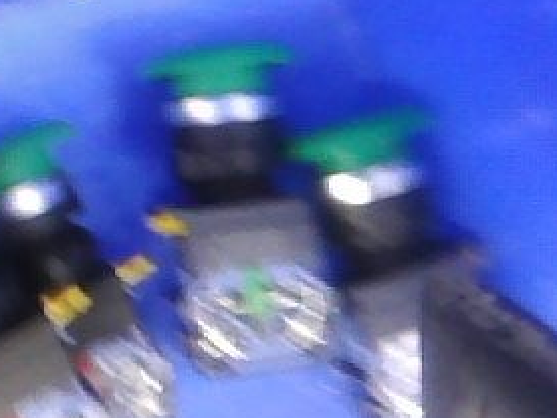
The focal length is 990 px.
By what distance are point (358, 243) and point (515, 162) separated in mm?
42

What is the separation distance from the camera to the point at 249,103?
0.234m

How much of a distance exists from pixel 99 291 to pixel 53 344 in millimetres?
19

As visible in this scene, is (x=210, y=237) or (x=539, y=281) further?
(x=539, y=281)

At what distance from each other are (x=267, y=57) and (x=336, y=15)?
0.151ft

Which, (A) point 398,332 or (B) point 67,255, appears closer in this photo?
(B) point 67,255

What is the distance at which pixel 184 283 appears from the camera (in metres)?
0.238

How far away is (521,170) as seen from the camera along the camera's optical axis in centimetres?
24.4

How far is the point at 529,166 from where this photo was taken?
0.241 m

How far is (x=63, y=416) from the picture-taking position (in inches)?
8.74

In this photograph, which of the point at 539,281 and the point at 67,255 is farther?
the point at 539,281

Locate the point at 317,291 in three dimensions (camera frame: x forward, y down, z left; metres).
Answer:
(0.239, 0.019, -0.009)

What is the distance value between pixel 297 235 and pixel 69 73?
7.2cm

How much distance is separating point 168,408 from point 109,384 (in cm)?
1.5

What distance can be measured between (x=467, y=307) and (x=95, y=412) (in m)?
0.136

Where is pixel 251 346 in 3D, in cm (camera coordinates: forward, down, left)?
(23.6, 3.2, 0.7)

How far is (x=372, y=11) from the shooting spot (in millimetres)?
271

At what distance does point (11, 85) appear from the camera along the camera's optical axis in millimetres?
246

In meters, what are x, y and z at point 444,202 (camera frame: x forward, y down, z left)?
(0.274, -0.002, -0.044)

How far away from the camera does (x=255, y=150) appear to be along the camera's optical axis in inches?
9.29

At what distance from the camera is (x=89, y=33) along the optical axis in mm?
252
